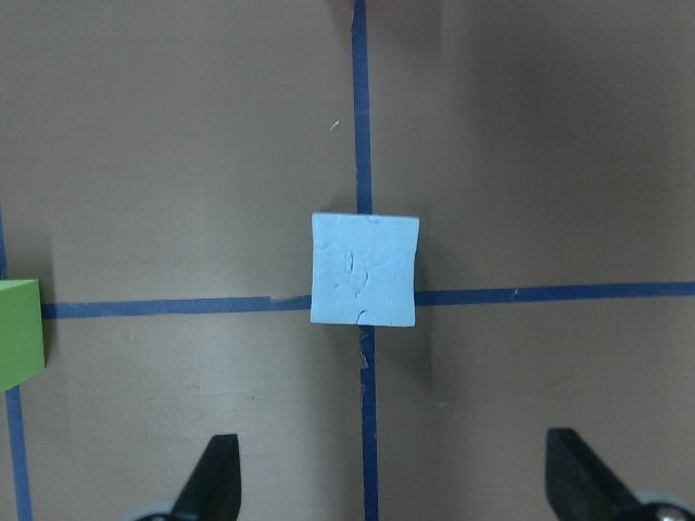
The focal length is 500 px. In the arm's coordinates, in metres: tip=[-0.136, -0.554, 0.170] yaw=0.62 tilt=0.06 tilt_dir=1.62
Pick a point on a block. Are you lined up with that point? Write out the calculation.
Block: at (363, 252)
Spot straight below the gripper: (362, 331)
Offset right in the image ≈ -0.002 m
Offset up in the image ≈ 0.056 m
Image right, in the arm's axes = (cos(yaw), sin(yaw)) = (cos(0.62), sin(0.62)) = (0.814, 0.581)
Image up, in the arm's axes = (-sin(yaw), cos(yaw)) = (-0.581, 0.814)
Move = offset right * image right + offset up * image up = -0.002 * (0.814, 0.581) + 0.056 * (-0.581, 0.814) = (-0.034, 0.044) m
New position = tip + move = (-0.136, -0.554) + (-0.034, 0.044) = (-0.170, -0.510) m
Distance to move = sqrt((-0.034)^2 + 0.044^2) = 0.056 m
Lined up (within 0.02 m)? 0.056 >= 0.02, so no
